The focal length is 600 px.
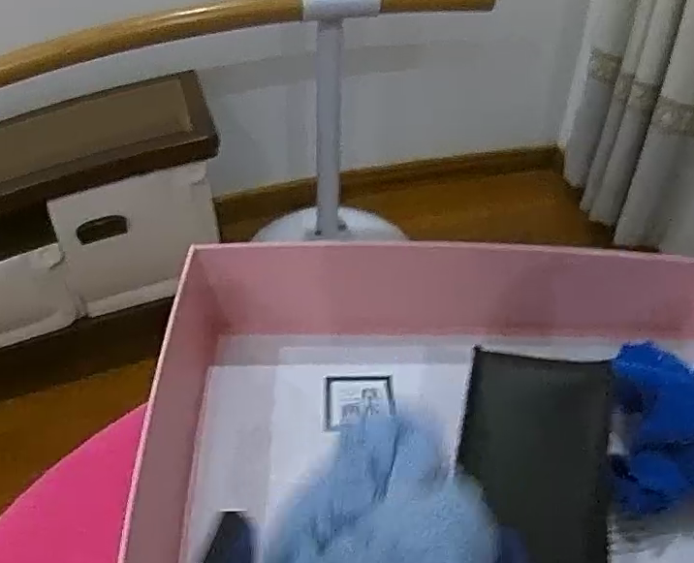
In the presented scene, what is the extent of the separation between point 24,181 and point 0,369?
50.6cm

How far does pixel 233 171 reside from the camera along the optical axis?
1492mm

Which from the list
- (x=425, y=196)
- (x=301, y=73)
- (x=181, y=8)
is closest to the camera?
(x=181, y=8)

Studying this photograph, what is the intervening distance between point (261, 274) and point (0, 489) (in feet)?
3.546

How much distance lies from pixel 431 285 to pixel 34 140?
3.537ft

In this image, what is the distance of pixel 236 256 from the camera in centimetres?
29.3

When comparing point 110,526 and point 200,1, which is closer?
point 110,526

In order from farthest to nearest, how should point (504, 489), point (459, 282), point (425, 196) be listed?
point (425, 196) > point (459, 282) > point (504, 489)

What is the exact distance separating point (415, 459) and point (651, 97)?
55.72 inches

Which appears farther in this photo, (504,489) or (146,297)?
(146,297)

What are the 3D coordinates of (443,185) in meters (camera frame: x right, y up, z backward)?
(0.271, 0.277, -1.720)

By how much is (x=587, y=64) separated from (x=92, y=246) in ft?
4.473

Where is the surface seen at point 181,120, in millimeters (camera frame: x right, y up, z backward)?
(-311, 310, -1107)

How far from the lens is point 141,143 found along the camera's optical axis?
1052 millimetres

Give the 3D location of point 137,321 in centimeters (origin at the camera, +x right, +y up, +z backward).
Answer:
(-48.1, -8.1, -134.7)

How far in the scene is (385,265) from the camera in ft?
0.955

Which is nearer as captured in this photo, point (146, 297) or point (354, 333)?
point (354, 333)

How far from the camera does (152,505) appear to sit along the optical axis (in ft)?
0.694

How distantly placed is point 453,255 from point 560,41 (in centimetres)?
149.1

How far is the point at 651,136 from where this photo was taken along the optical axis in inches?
49.63

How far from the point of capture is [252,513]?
0.240m

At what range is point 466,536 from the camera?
0.314 ft

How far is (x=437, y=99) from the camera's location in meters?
1.556
